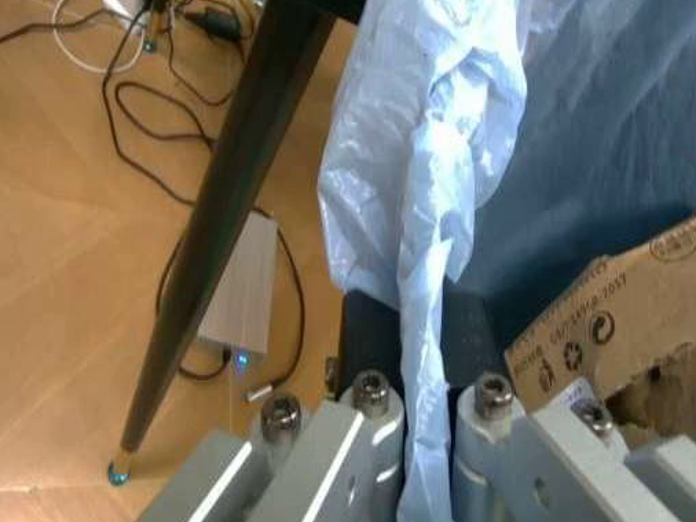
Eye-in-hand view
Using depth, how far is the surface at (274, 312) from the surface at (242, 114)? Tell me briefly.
Between the surface at (274, 312) and the surface at (242, 114), the distance is 65.5 cm.
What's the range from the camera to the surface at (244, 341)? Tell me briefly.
The surface at (244, 341) is at a depth of 86.8 cm.
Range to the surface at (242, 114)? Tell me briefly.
Looking through the camera, the surface at (242, 114) is about 34.4 cm away.
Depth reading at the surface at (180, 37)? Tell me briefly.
The surface at (180, 37) has a depth from the camera of 116.3 cm.
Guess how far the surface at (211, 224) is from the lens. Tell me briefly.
Measured from the camera, the surface at (211, 224) is 40.6 cm away.
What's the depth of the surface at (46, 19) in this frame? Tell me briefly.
The surface at (46, 19) appears at a camera distance of 100.3 cm.
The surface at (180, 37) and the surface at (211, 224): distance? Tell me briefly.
As the crow flies, the surface at (180, 37) to the surface at (211, 224) is 90.8 cm.
